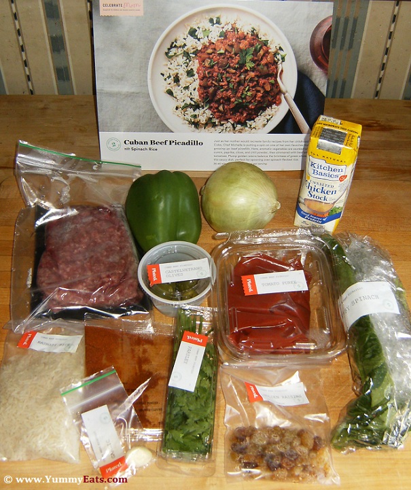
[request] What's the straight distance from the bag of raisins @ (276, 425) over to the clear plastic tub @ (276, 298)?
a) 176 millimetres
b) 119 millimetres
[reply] b) 119 millimetres
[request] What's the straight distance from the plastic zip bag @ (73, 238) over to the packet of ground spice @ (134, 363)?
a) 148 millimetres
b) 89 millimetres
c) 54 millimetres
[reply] a) 148 millimetres
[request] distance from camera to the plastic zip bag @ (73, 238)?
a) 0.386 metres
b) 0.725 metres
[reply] b) 0.725 metres
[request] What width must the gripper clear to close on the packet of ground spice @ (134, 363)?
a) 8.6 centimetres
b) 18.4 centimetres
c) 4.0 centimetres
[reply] a) 8.6 centimetres
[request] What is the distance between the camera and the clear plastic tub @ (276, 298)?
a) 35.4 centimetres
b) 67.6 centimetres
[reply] b) 67.6 centimetres
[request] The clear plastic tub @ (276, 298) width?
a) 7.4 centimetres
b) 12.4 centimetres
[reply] b) 12.4 centimetres
